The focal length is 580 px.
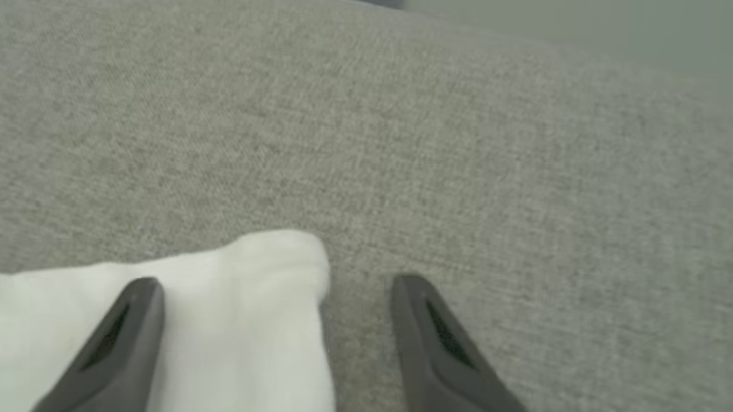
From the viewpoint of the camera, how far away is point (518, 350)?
0.12 m

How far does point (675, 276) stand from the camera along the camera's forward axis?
0.459 feet

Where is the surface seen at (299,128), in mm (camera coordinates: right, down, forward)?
(-17, -20, 150)

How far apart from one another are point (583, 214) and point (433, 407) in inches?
3.07

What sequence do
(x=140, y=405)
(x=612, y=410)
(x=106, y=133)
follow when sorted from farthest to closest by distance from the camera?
(x=106, y=133) > (x=612, y=410) > (x=140, y=405)

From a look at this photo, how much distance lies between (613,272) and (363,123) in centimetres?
6.7

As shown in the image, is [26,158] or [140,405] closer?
[140,405]

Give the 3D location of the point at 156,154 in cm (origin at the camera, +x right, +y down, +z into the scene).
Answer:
(-5.1, -1.3, 13.7)

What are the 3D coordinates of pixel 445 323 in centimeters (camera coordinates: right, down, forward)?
(1.2, 1.9, 9.6)

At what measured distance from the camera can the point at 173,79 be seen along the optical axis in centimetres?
15.4

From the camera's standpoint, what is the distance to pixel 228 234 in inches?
4.94

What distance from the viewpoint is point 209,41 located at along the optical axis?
0.544ft

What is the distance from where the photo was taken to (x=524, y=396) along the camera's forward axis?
11.6cm

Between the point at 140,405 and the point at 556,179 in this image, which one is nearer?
the point at 140,405

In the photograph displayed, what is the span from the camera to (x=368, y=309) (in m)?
0.12

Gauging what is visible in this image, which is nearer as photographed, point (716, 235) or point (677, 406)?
point (677, 406)

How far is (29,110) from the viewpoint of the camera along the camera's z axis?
0.458ft

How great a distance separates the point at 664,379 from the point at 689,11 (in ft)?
1.21

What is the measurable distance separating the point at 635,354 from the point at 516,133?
0.06 meters

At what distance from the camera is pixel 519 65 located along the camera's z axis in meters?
0.17

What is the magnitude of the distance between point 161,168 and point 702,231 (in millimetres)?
127

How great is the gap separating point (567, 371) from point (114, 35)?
0.15 meters

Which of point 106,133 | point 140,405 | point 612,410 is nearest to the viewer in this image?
point 140,405
